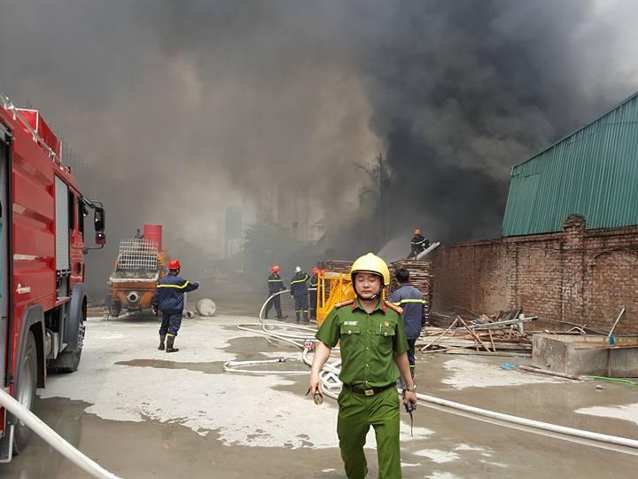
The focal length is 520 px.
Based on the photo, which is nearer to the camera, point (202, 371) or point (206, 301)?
point (202, 371)

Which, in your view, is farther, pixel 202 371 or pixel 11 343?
pixel 202 371

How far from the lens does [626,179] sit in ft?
38.2

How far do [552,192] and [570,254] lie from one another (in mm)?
2251

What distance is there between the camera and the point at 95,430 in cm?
502

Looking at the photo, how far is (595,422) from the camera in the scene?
605 centimetres

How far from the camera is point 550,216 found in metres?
13.8

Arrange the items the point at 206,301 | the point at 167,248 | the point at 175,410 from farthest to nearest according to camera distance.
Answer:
the point at 167,248
the point at 206,301
the point at 175,410

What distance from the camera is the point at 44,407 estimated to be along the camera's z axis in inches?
225

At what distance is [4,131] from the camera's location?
3463 millimetres

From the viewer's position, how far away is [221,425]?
5.31 m

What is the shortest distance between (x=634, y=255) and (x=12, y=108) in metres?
10.9

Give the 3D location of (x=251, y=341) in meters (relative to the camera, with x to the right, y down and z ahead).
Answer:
(-1.48, 2.23, 11.29)

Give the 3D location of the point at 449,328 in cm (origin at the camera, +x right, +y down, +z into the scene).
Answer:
(292, 201, 1199)

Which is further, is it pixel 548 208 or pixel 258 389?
pixel 548 208

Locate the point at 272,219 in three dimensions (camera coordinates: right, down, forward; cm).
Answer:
(-483, -204, 5351)

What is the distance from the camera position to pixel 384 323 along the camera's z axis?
3.39 metres

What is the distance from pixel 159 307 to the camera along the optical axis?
30.5 ft

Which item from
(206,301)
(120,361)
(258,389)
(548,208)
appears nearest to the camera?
(258,389)

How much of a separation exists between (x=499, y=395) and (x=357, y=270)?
4.78m

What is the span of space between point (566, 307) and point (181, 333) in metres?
8.95

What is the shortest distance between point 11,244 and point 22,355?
949 mm

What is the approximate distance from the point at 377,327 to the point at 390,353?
0.64ft
